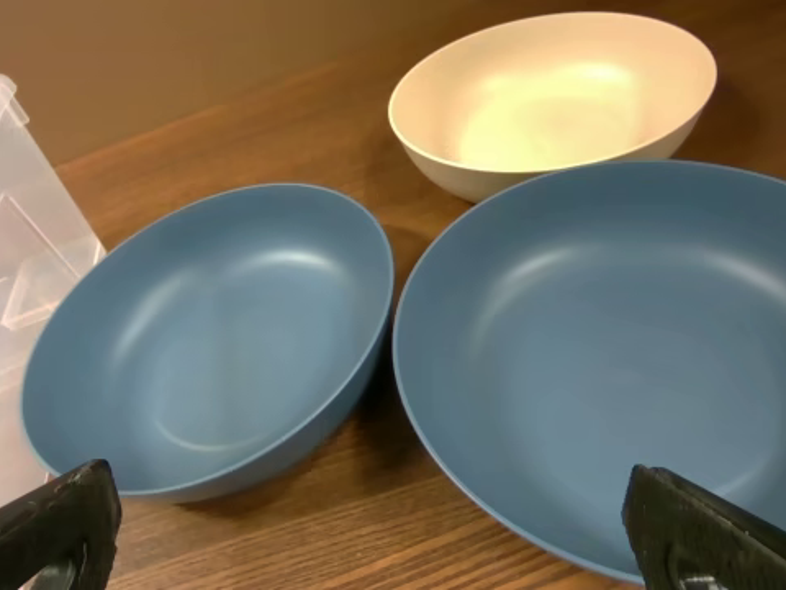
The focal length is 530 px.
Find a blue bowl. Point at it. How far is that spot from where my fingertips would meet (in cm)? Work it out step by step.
Where the fingertips would meet: at (383, 488), depth ≈ 9.5 cm
Blue bowl: at (202, 363), depth ≈ 31.1 cm
Ahead = object depth - fingertip depth = 31.1 - 9.5 = 21.6 cm
Right of the fingertips ≈ -10.7 cm
Down from the fingertips ≈ 0.6 cm
Total distance = sqrt(ahead^2 + right^2 + down^2) = sqrt(21.6^2 + (-10.7)^2 + 0.6^2) = 24.1 cm
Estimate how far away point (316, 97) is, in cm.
51.1
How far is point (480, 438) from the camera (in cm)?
22.9
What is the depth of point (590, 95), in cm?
40.0
